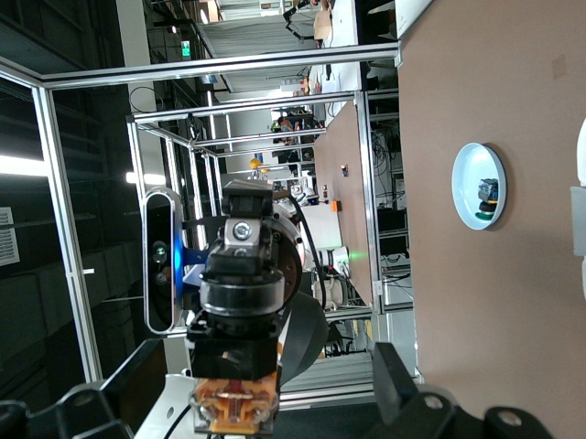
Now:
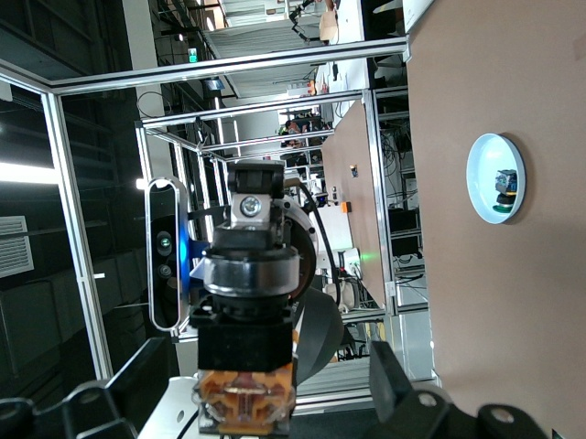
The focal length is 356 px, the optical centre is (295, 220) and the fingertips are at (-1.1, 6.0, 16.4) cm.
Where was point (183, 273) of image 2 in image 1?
[177, 281]
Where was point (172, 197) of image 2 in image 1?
[168, 208]
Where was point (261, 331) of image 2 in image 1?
[249, 346]
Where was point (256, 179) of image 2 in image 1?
[248, 204]
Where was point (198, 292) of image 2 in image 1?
[190, 297]
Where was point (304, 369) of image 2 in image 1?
[290, 369]
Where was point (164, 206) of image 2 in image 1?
[160, 217]
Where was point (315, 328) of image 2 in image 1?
[301, 331]
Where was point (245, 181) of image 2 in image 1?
[238, 206]
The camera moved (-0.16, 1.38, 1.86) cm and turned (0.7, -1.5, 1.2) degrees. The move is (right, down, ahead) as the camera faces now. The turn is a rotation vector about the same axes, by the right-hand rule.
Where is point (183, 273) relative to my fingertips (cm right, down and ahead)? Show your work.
Match in image 1: (177, 281)
Lens distortion: small
With the camera's turn undone = (177, 281) rotated by (-0.7, 1.5, -1.2) degrees = (188, 287)
Disparity in y = 287 - 273 = 14 px
Pixels from centre = 287 - 220 = 67 px
Depth = (focal length * move down - pixels from centre * move ahead) / disparity = (356 * 1.38 - 67 * 1.86) / 14 = (491.28 - 124.62) / 14 = 366.66 / 14 = 26.2 cm
Right of the camera = (x - centre x) * depth / focal length = (183 - 295) * 26.2 / 356 = -8.2 cm
Down from the camera = (y - centre y) * depth / focal length = (273 - 220) * 26.2 / 356 = 3.9 cm
From the fingertips = (right, down, depth) - fingertips = (-8.2, 3.9, 26.2) - (-1.1, 6.0, 16.4) = (-7.1, -2.1, 9.8) cm
Between the fingers? no
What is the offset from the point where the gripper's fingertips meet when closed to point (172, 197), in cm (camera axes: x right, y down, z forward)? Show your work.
Match in image 1: (168, 208)
Lens distortion: small
With the camera's turn undone = (168, 208) rotated by (-0.7, 1.5, -1.2) degrees = (178, 215)
Disparity in y = 215 - 197 = 18 px
Pixels from centre = 215 - 220 = -5 px
Depth = (focal length * move down - pixels from centre * move ahead) / disparity = (356 * 1.38 - (-5) * 1.86) / 18 = (491.28 - (-9.3)) / 18 = 500.58 / 18 = 27.8 cm
Right of the camera = (x - centre x) * depth / focal length = (172 - 295) * 27.8 / 356 = -9.6 cm
Down from the camera = (y - centre y) * depth / focal length = (197 - 220) * 27.8 / 356 = -1.8 cm
From the fingertips = (right, down, depth) - fingertips = (-9.6, -1.8, 27.8) - (-1.1, 6.0, 16.4) = (-8.5, -7.8, 11.4) cm
Between the fingers? no
